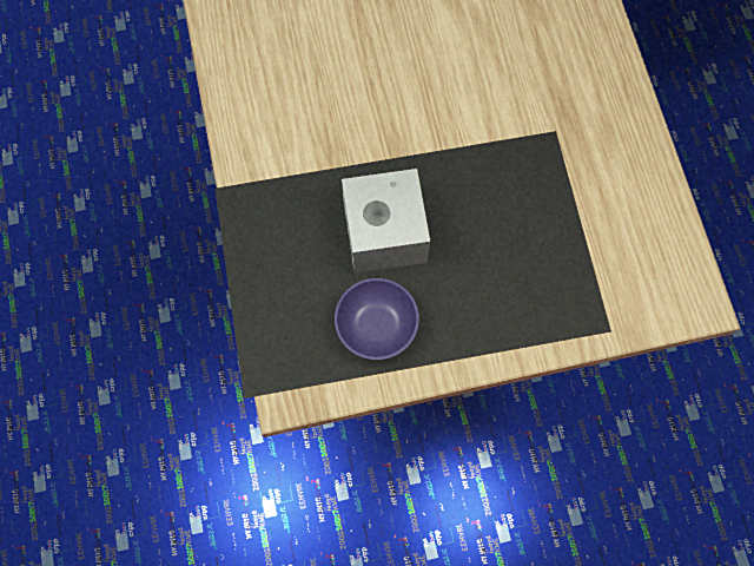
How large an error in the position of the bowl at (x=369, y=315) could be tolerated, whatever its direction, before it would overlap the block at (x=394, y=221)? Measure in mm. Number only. 19
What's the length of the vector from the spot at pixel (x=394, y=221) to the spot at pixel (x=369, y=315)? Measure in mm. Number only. 118
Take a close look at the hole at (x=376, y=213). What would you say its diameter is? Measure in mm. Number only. 32
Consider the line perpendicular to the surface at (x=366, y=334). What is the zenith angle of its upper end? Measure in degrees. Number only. 1
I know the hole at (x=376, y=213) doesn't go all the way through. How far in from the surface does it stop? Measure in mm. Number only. 43
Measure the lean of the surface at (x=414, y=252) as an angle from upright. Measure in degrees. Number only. 0
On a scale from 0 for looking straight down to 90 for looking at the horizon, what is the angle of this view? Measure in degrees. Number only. 18
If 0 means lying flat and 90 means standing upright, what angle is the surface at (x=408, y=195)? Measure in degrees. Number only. 0
